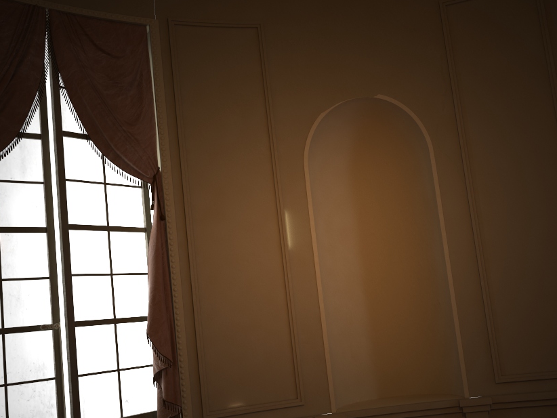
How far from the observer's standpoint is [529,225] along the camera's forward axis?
4.10 metres

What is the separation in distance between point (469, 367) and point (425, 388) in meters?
0.51

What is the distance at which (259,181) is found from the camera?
436cm

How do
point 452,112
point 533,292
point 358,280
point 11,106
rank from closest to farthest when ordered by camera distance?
point 11,106 → point 533,292 → point 452,112 → point 358,280

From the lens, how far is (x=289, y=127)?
448cm

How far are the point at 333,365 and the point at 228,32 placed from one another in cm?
256

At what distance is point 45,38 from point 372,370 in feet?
10.7

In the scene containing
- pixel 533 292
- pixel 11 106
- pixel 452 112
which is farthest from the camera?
pixel 452 112

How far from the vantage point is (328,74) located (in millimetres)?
4575

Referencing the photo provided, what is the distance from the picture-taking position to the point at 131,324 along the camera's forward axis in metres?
4.05

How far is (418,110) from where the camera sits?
4.46 m

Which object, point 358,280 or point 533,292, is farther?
point 358,280

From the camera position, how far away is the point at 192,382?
12.9ft

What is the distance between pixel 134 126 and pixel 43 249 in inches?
39.6

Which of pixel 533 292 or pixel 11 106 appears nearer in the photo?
pixel 11 106

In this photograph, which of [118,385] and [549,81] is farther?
[549,81]

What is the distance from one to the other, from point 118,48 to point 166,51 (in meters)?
0.33

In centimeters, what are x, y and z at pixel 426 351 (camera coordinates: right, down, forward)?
(113, 109, 447)

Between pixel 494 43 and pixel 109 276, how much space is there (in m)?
3.17

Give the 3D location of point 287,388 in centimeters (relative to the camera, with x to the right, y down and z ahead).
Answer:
(6, 124, 407)

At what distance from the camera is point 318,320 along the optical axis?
4199 millimetres

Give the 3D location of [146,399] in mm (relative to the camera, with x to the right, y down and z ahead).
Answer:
(-888, 1276, 3993)

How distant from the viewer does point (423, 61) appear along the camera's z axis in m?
4.51
